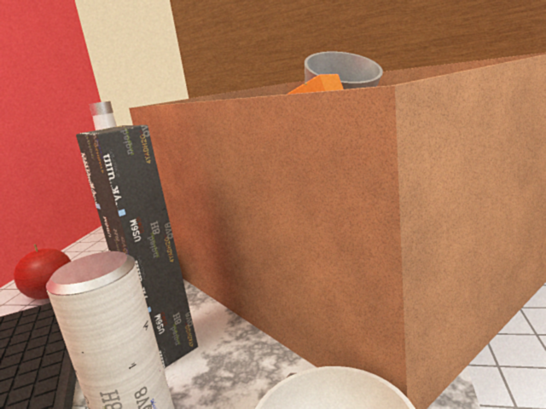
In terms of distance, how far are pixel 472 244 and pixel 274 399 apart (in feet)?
0.568

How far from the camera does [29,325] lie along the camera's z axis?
424 millimetres

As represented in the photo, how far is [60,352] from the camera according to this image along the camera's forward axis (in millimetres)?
369

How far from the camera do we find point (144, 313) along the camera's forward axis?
26.2 cm

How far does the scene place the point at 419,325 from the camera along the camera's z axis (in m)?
0.251

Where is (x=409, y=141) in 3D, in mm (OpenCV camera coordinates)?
(73, -34, 212)

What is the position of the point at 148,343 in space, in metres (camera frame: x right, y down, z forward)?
(-0.082, 0.093, 0.264)

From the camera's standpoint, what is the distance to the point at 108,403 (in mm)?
253

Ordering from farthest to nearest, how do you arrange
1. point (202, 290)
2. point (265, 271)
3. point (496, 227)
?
1. point (202, 290)
2. point (265, 271)
3. point (496, 227)

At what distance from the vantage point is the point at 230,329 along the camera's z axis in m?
0.397

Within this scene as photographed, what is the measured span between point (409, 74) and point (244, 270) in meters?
0.297

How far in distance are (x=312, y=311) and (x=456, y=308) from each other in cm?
10.4

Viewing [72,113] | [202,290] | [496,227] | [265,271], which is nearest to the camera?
[496,227]

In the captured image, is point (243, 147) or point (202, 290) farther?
point (202, 290)

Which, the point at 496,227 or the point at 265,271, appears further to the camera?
the point at 265,271

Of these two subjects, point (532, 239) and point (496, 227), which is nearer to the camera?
point (496, 227)

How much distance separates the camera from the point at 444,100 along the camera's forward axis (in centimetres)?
22.7

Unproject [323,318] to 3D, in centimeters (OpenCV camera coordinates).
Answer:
(3.8, 8.6, 30.1)

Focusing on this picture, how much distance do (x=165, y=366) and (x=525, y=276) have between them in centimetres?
33.4

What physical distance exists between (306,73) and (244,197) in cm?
17.2

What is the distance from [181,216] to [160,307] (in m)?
0.140

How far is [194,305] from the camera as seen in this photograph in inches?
17.70

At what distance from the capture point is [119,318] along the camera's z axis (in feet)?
0.796
